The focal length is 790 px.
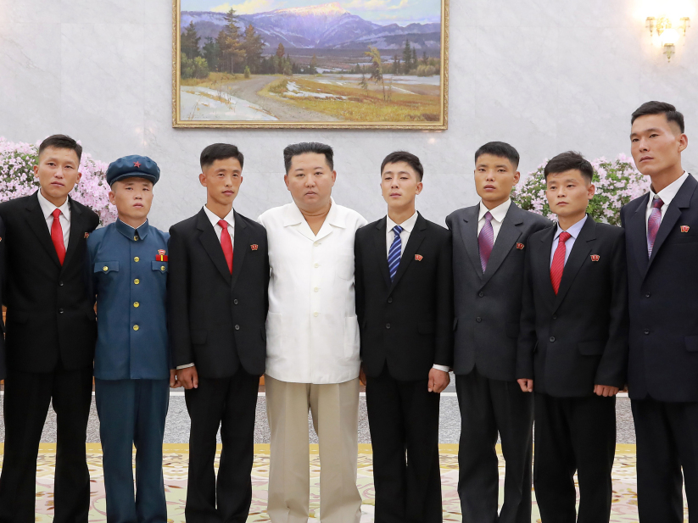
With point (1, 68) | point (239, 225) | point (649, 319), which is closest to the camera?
point (649, 319)

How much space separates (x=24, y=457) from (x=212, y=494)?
0.82 metres

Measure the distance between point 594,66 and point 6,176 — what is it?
21.9 ft

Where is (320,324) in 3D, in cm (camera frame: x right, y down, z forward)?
(-13, 27, 347)

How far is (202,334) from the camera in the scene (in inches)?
133

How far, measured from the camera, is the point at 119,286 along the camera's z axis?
334 centimetres

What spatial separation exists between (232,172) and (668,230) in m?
1.78

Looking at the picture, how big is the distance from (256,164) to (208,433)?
6.13 metres

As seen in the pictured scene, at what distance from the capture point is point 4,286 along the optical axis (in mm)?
3209

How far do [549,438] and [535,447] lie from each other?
76 millimetres

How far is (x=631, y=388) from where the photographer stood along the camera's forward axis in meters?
2.93

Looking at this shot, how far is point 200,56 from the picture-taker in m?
9.07

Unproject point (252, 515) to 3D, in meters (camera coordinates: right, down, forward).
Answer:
(-0.48, 1.25, 3.87)

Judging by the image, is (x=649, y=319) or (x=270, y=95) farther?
(x=270, y=95)

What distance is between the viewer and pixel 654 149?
2950mm

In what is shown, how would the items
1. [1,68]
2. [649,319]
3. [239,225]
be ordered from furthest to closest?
1. [1,68]
2. [239,225]
3. [649,319]

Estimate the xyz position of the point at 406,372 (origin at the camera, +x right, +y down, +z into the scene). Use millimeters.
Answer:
(241, 468, 3372)

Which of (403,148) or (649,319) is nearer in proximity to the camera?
(649,319)

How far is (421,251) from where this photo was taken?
3.43 metres

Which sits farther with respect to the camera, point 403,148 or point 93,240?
point 403,148

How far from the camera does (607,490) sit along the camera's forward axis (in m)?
3.08

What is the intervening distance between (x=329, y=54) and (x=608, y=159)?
11.4 feet

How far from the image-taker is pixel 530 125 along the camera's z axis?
9.50 meters
